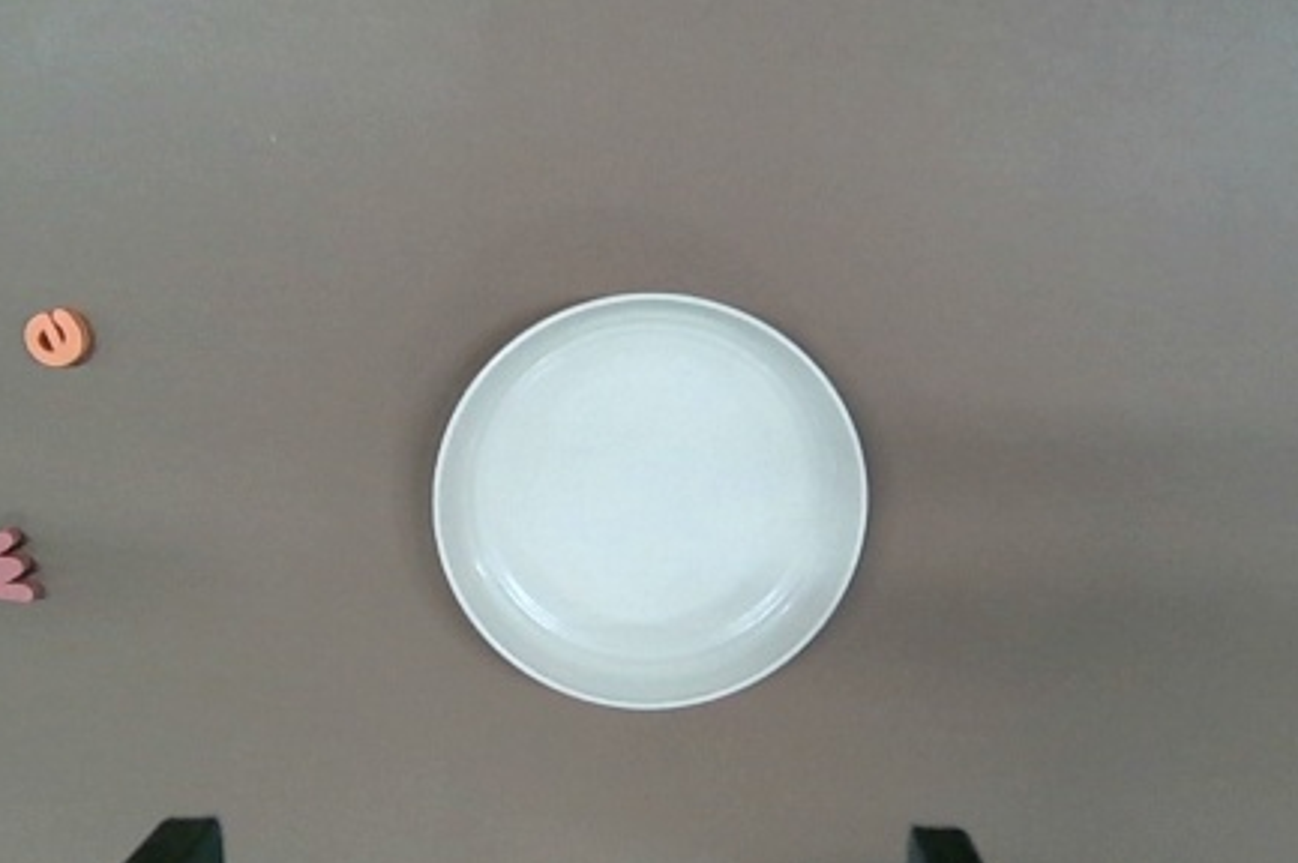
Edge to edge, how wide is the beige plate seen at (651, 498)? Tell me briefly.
Close to 0.199 m.
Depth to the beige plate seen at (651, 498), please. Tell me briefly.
0.549 m.
